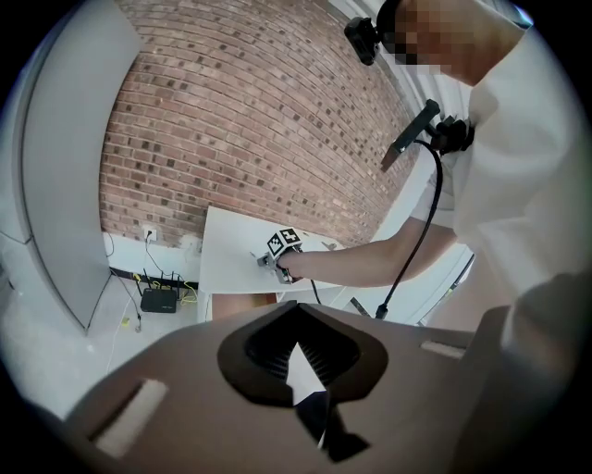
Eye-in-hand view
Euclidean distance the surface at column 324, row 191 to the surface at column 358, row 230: 0.807 m
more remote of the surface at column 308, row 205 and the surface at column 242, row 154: the surface at column 308, row 205
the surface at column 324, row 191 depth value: 1.114 m
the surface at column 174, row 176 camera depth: 0.613 m
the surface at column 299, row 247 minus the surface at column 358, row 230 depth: -1.222 m
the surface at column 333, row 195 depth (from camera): 1.181 m
